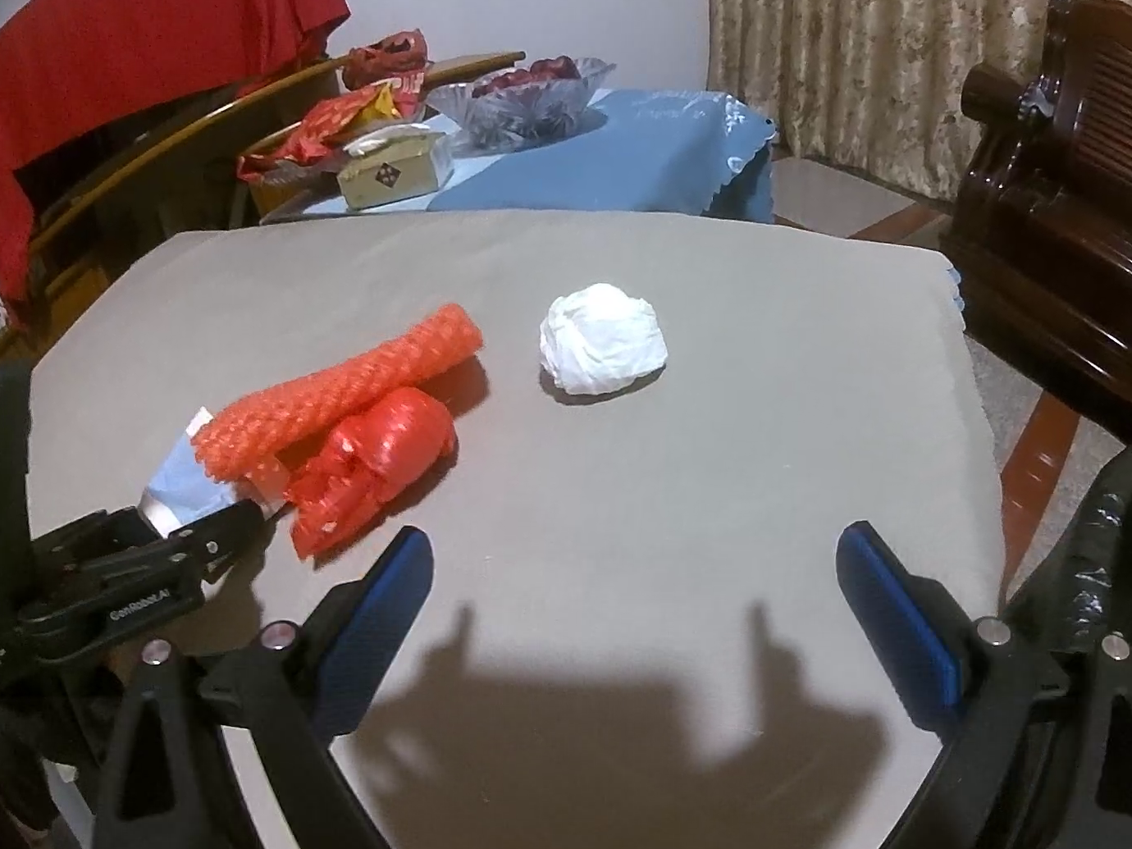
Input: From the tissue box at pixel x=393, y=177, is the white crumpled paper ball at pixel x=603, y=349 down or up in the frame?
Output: down
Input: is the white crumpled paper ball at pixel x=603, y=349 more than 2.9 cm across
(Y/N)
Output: Y
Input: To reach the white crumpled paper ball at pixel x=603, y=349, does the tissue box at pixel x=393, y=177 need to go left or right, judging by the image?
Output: right
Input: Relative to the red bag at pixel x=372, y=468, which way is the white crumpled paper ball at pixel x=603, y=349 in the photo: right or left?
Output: right
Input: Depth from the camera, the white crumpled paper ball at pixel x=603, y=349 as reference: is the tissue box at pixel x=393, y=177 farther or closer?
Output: farther
